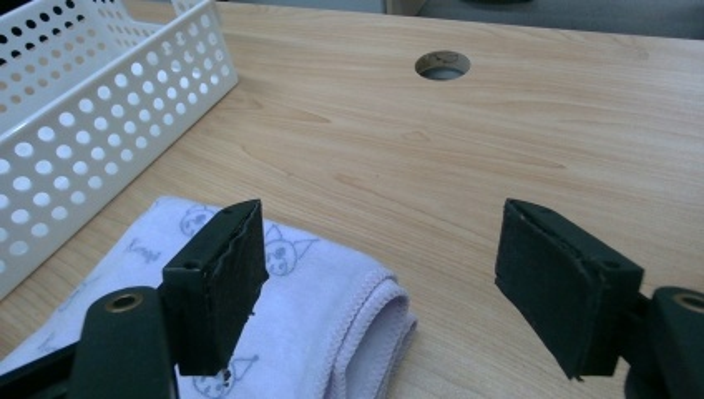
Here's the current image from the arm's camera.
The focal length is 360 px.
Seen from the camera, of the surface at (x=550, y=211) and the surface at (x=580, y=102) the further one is the surface at (x=580, y=102).
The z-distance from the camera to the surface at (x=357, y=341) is 141 millimetres.
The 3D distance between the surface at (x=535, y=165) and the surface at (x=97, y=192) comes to 310 millimetres.
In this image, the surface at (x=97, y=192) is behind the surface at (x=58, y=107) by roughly 40 millimetres.
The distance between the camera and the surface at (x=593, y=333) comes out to 67 millimetres.
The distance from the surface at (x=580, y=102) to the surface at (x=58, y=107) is 359 millimetres.
